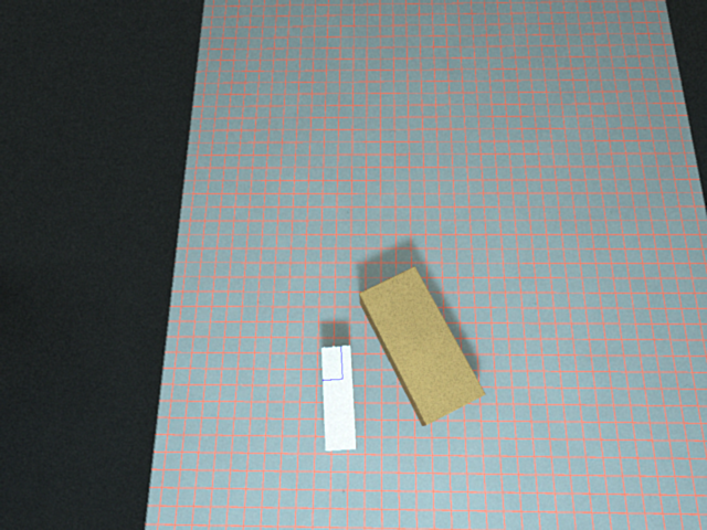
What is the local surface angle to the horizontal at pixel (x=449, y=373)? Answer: 0°
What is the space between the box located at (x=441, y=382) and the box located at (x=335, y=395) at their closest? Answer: 3.0 centimeters
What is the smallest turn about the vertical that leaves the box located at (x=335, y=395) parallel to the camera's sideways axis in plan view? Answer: 87°
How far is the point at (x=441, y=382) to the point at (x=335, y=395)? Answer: 10.1 centimeters
